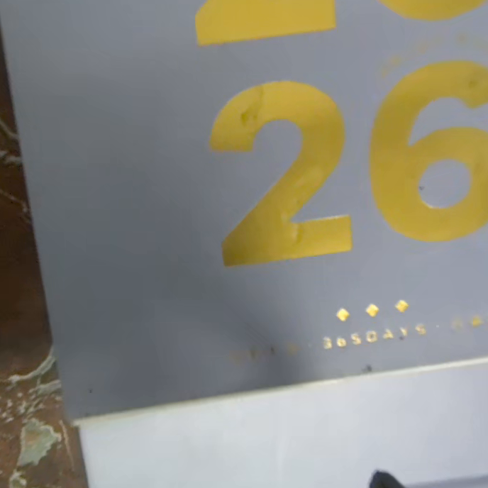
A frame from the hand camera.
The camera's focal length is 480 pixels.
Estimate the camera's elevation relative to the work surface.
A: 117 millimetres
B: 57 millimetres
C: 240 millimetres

A

